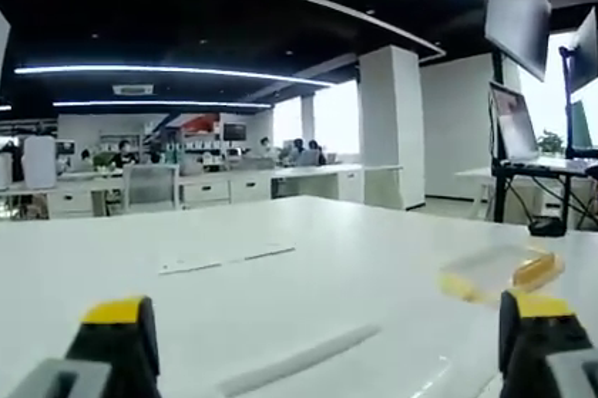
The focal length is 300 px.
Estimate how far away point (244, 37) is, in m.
3.95
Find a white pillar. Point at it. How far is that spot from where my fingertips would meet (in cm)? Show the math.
Where the fingertips would meet: pixel (316, 277), depth ≈ 12.4 cm
White pillar: pixel (389, 87), depth ≈ 453.9 cm
Forward = object depth - fingertip depth = 453.9 - 12.4 = 441.5 cm
Right of the fingertips ≈ 104.4 cm
Down from the fingertips ≈ -121.3 cm
Straight-line distance = sqrt(forward^2 + right^2 + down^2) = sqrt(441.5^2 + 104.4^2 + (-121.3)^2) = 469.6 cm
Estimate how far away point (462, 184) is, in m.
4.83
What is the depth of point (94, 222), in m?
0.77
